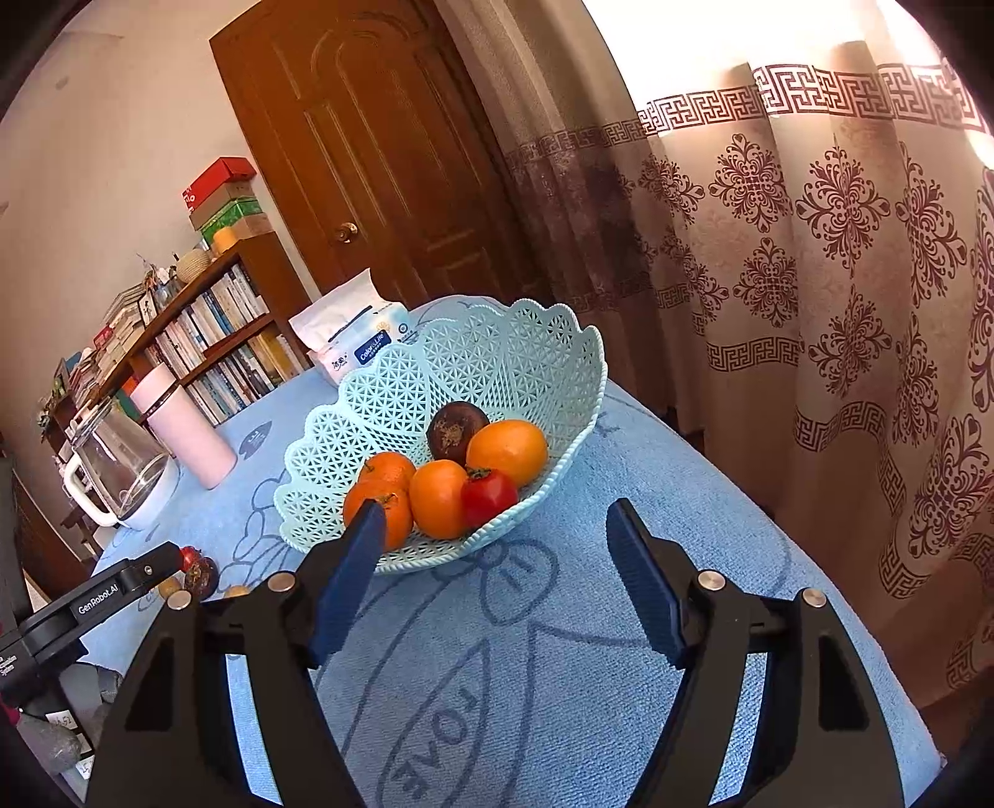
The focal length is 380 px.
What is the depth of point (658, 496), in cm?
16.8
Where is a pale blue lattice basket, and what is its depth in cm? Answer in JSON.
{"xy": [526, 360], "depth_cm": 26.6}
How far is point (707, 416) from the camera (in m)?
0.66
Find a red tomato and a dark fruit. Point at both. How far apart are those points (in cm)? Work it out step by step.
Red tomato: pixel (488, 492), depth ≈ 16.6 cm
Dark fruit: pixel (457, 422), depth ≈ 22.9 cm
Difference across the image ≈ 3.5 cm
Depth difference = 22.9 - 16.6 = 6.3 cm
Total distance = √(difference across the image² + depth difference²) = √(3.5² + 6.3²) = 7.2 cm
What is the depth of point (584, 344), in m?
0.21
